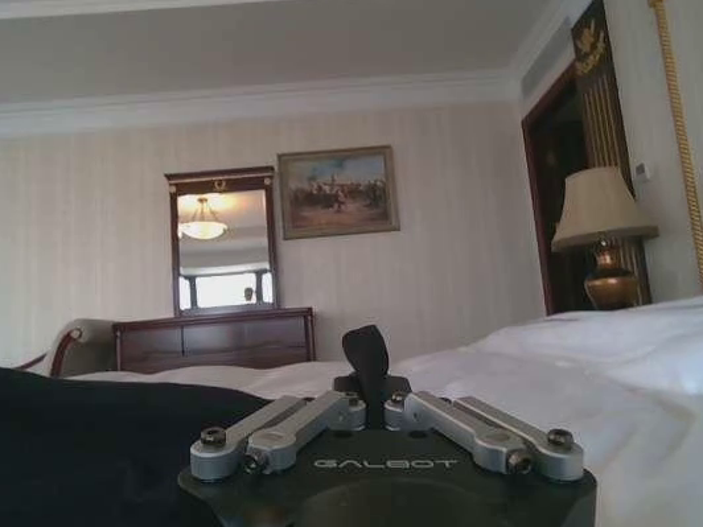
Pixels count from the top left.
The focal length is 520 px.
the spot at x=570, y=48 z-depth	115 inches
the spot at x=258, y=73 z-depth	137 inches
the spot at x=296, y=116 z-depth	145 inches
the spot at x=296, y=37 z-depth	122 inches
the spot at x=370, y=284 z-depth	139 inches
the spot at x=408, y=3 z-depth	114 inches
